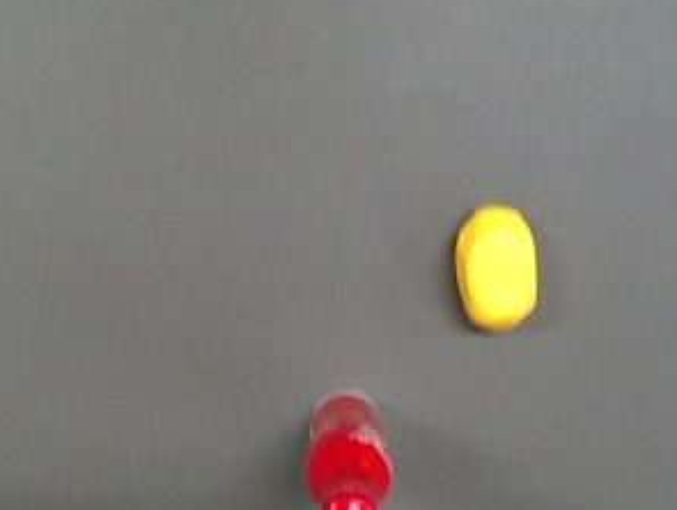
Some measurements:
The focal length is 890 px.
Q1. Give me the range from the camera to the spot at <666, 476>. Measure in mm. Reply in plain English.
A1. The spot at <666, 476> lies at roughly 637 millimetres from the camera.

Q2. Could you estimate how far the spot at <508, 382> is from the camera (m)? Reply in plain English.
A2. From the lens, the spot at <508, 382> is about 0.629 metres away.

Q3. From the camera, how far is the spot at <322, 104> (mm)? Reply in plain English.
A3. Relative to the camera, the spot at <322, 104> sits at a depth of 612 millimetres.

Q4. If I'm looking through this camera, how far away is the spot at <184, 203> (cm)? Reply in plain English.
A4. The spot at <184, 203> sits 61.4 centimetres from the camera.

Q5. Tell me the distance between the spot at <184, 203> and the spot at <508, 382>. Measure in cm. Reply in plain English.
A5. From the spot at <184, 203> to the spot at <508, 382> it is 26.0 centimetres.

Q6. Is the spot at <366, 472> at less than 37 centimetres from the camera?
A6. no

